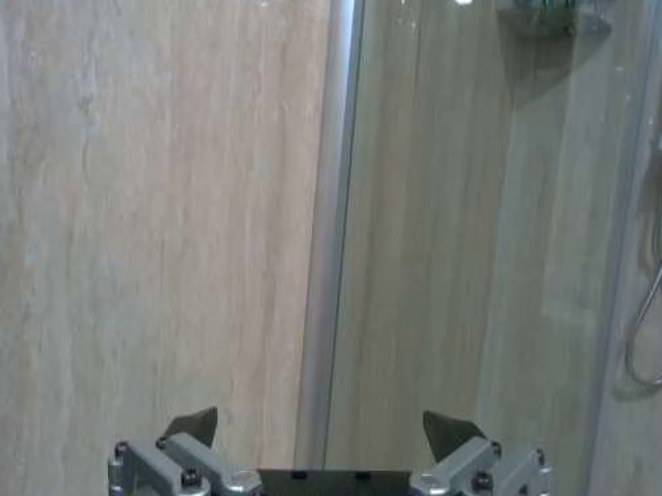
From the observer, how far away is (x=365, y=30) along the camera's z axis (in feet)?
2.23

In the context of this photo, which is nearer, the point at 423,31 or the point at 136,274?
the point at 136,274

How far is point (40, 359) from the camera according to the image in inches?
16.23

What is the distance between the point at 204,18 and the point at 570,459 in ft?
1.86

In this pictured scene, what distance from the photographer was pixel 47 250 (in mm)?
409

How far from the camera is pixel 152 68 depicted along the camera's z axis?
1.557ft

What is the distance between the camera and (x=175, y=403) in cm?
53.3

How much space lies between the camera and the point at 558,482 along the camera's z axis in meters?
0.50

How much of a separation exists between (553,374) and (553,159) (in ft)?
0.61

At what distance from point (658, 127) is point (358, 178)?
0.35 m

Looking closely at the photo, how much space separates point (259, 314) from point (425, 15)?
1.282 ft

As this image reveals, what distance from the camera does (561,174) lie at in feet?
1.72

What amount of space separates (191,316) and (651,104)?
53.5 centimetres

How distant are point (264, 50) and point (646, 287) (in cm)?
48.9

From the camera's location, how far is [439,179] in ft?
1.99

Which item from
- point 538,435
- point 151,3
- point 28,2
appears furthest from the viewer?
point 538,435

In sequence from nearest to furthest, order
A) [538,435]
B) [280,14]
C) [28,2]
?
[28,2] → [538,435] → [280,14]

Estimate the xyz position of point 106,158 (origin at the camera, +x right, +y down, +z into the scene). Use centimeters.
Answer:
(-23.6, -7.1, 44.4)

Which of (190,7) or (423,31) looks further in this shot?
(423,31)

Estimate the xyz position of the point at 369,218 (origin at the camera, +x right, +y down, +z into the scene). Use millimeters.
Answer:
(54, -33, 662)

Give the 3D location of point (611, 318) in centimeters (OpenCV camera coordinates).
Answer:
(29.6, 5.6, 48.3)

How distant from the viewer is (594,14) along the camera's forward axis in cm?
51.1

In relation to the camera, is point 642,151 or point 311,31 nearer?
point 642,151
